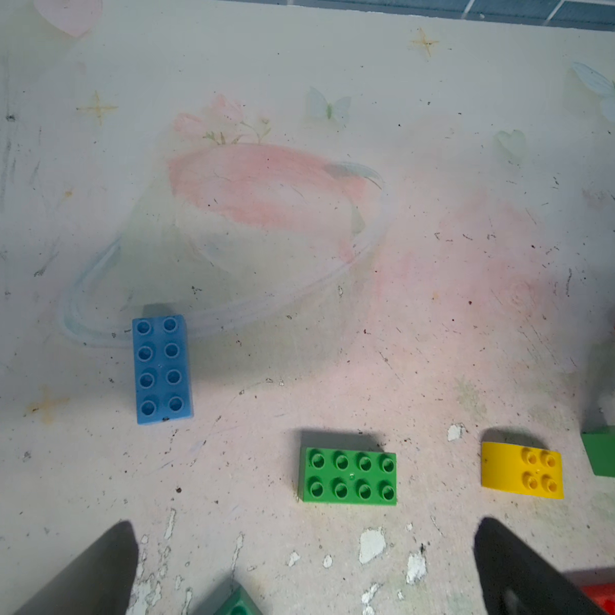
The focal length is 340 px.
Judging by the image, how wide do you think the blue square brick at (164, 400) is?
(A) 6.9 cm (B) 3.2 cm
(B)

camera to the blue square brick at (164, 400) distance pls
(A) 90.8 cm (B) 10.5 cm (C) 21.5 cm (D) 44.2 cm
(C)

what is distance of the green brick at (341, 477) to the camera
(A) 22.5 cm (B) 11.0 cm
(A)

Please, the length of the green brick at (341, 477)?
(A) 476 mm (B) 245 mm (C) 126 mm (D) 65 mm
(D)

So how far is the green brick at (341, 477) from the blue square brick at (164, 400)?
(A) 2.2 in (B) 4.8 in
(B)

